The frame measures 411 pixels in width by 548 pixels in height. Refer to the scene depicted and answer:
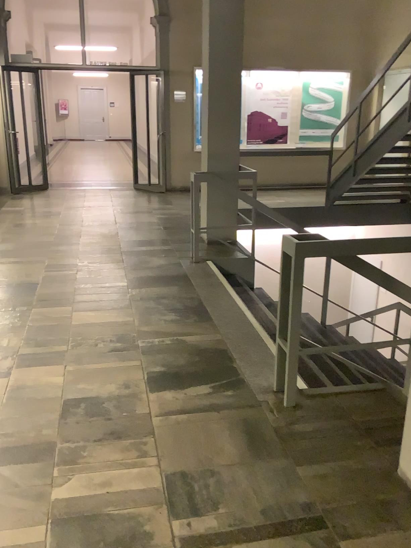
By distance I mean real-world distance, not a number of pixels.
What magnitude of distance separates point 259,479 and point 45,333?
1998 mm

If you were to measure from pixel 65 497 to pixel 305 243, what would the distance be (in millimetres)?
1582

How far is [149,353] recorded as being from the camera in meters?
3.40

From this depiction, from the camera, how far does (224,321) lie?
3936 mm

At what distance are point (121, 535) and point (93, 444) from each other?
23.3 inches

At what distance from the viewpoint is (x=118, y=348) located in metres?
3.46

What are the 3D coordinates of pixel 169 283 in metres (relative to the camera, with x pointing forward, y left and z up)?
(4.75, 0.32, -0.08)

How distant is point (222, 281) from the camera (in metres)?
4.90

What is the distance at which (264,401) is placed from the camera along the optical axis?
2.87 m

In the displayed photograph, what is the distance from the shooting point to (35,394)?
2887 millimetres

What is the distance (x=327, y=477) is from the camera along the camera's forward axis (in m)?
2.26

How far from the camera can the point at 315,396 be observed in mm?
2884

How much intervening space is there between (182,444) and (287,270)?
983mm

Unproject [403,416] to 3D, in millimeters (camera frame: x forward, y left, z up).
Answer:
(2390, -889, -642)

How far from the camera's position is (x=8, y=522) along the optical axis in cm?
198

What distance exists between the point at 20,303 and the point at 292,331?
7.93 feet

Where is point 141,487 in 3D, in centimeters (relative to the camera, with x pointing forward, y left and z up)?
(218, 26, -87)
